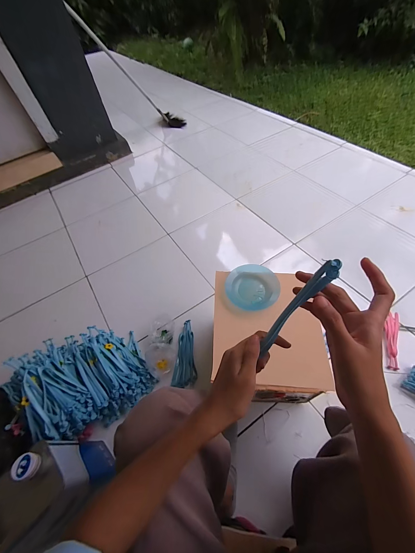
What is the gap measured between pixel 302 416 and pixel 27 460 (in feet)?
1.977

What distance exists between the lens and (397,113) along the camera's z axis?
185.9 cm

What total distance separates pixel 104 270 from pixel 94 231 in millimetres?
265

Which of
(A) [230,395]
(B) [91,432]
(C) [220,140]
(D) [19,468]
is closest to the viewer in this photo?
(A) [230,395]

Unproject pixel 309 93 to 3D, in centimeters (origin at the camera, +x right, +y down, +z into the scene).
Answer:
(94.9, -171.1, 217.6)

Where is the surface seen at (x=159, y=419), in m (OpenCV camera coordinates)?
(-0.066, 0.195, 0.319)

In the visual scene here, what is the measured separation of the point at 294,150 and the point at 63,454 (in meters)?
1.610

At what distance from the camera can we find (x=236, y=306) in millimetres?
563

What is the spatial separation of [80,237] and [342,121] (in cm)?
212.3

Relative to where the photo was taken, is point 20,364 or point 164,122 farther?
point 164,122

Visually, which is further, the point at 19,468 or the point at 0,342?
the point at 0,342

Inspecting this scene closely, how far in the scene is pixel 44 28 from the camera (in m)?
1.005

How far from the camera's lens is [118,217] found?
1183 millimetres

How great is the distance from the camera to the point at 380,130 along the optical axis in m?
1.760

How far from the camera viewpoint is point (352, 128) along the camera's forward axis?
1799mm

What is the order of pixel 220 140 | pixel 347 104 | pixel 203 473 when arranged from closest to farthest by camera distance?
1. pixel 203 473
2. pixel 220 140
3. pixel 347 104

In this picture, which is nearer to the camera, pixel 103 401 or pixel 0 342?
pixel 103 401

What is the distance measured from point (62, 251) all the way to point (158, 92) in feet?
5.505

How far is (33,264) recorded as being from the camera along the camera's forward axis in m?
1.027

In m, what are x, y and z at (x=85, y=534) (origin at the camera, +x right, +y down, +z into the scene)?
(-0.125, 0.266, 0.240)

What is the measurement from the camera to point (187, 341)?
758 mm

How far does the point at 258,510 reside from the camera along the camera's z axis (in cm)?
51.8

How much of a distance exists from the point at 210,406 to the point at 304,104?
2.609 meters
